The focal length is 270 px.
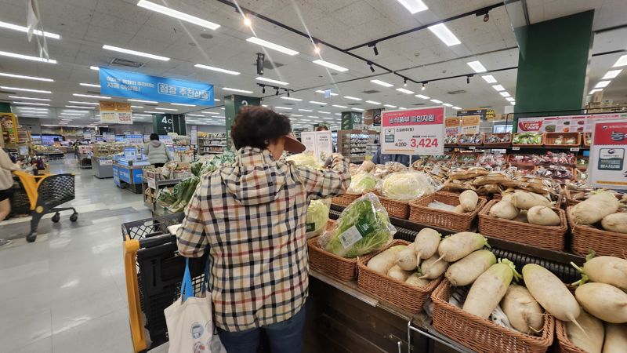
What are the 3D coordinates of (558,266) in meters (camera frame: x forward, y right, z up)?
(1.13, 1.04, -0.38)

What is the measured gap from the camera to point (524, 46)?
564cm

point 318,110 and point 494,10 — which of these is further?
point 318,110

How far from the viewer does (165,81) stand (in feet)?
27.2

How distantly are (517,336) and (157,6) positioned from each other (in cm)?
612

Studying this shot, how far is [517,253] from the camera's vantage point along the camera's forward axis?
1258mm

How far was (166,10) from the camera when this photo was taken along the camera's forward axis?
4.76 m

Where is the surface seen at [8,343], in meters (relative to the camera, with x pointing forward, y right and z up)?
(2.08, -2.38, -1.30)

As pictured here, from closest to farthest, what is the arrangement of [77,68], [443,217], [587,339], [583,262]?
[587,339]
[583,262]
[443,217]
[77,68]

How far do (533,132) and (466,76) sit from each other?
654 centimetres

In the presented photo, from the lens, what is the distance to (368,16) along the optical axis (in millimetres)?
5051

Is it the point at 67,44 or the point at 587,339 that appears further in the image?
the point at 67,44

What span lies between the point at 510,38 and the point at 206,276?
7.83 metres

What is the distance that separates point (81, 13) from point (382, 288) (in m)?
6.65

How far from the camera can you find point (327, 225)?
176 centimetres

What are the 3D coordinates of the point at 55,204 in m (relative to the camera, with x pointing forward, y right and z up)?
(4.68, -4.52, -0.49)

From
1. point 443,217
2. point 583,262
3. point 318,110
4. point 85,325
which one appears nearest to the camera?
point 583,262

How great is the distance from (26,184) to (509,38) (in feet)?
32.0

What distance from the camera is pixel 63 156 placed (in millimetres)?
26641

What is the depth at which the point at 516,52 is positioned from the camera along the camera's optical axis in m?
6.99

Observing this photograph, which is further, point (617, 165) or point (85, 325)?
point (85, 325)

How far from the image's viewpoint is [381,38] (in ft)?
20.0

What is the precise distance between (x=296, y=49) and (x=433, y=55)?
146 inches
